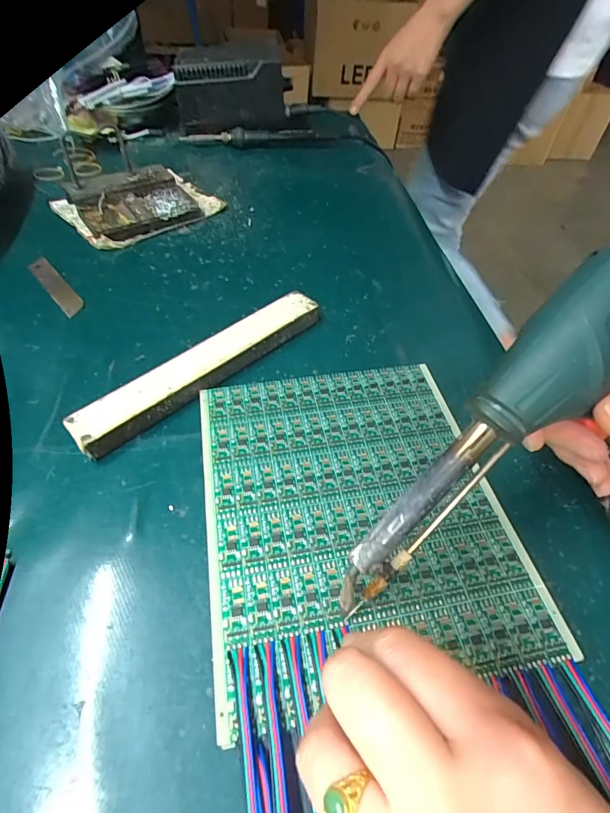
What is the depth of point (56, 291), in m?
0.369
